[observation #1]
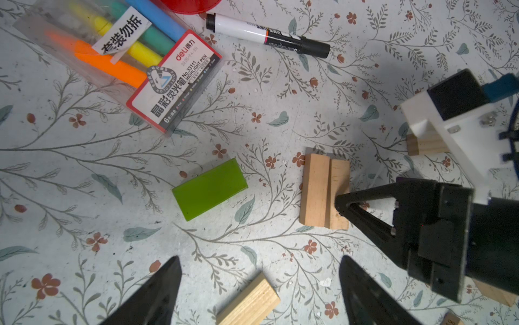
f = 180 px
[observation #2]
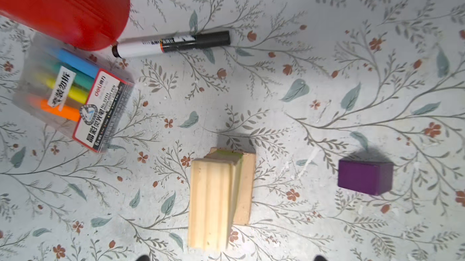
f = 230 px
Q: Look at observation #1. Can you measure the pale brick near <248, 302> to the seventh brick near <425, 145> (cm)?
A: Just about 29.0 centimeters.
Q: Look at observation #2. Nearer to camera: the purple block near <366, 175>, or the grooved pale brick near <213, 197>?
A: The grooved pale brick sits closer.
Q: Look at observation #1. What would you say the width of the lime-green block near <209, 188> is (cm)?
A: That'd be about 2.9 centimeters.
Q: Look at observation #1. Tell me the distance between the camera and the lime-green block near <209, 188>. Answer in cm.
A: Roughly 16.3 centimeters from the viewpoint.
